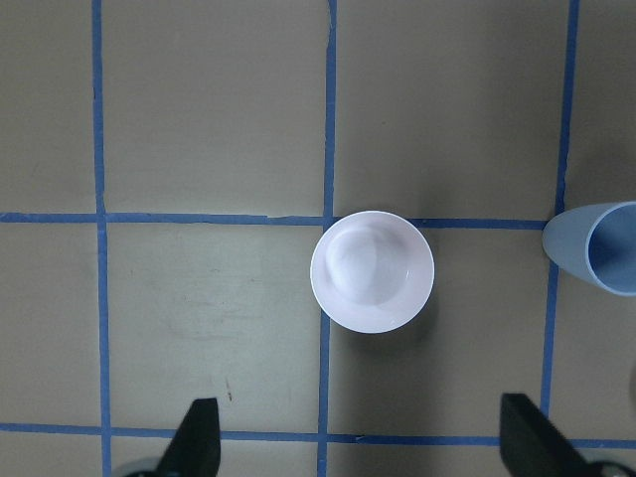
Prompt: Can you tell how far the spot at pixel 65,458 is from the camera? Reply in plain English.
Response: Roughly 51.7 cm.

Prompt: What is the depth value of the spot at pixel 85,208? Reply in plain English.
Response: Maybe 49.0 cm.

Prompt: What's the z-distance of the spot at pixel 345,428 from the camera? Reply in plain English.
Response: Looks like 50.6 cm.

Prompt: For this image, determine the depth of the spot at pixel 549,222. Reply in plain English.
Response: Close to 47.5 cm.

Prompt: Give me the range from the camera to the spot at pixel 415,72. Reply in plain English.
Response: Approximately 46.9 cm.

Prompt: How far is the spot at pixel 352,130 from me, looking through this camera? Reply in plain English.
Response: Roughly 47.6 cm from the viewpoint.

Prompt: Depth of the spot at pixel 111,317 from the viewer? Reply in plain English.
Response: 50.1 cm from the camera.

